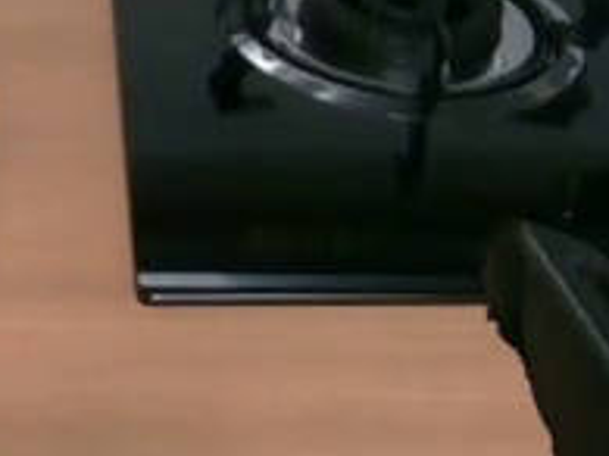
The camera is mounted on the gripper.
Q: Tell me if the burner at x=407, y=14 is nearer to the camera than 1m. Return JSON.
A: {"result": true}
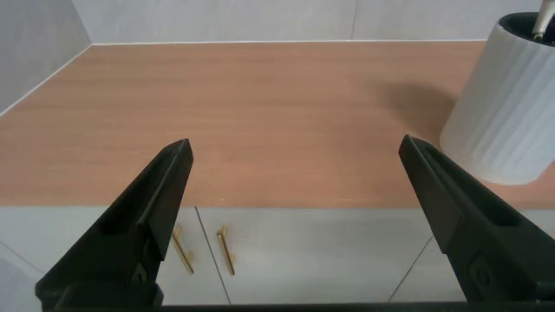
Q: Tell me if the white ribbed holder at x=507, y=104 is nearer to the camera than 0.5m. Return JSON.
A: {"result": true}
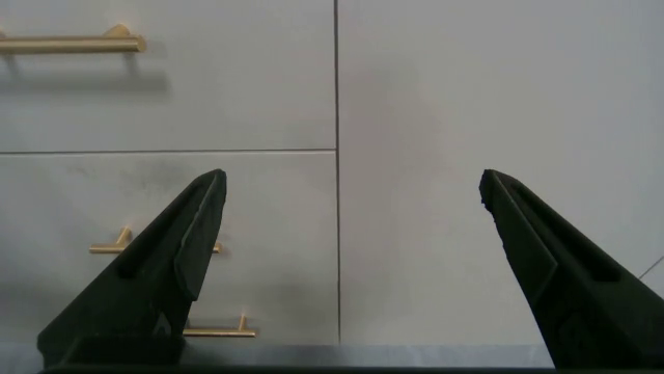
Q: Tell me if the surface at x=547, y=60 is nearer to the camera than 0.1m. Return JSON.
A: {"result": false}
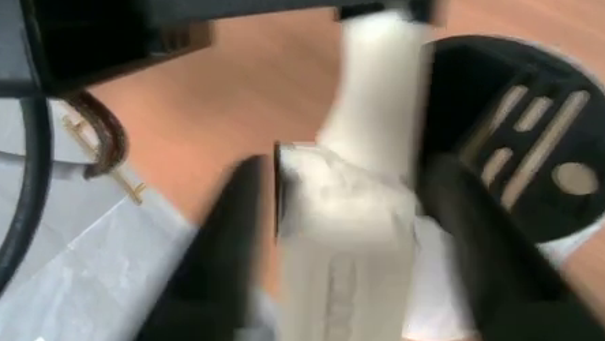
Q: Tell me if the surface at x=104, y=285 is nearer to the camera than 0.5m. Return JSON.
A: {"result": false}
